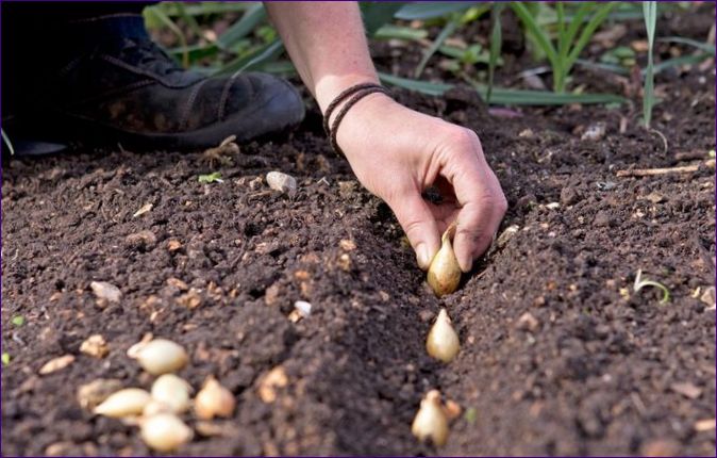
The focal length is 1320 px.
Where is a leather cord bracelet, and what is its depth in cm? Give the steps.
Position in the image: (345, 109)
Opposite edges: (327, 135), (367, 83)
Apparent span = √((367 − 327)² + (135 − 83)²) = 66 px
Physical span ≈ 5.8 cm
Depth = focal length × physical span ÷ apparent span = 1320 × 5.8 ÷ 66 = 116.0 cm
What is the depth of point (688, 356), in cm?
95.3
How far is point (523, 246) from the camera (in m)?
1.060
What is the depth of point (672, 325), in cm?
98.8
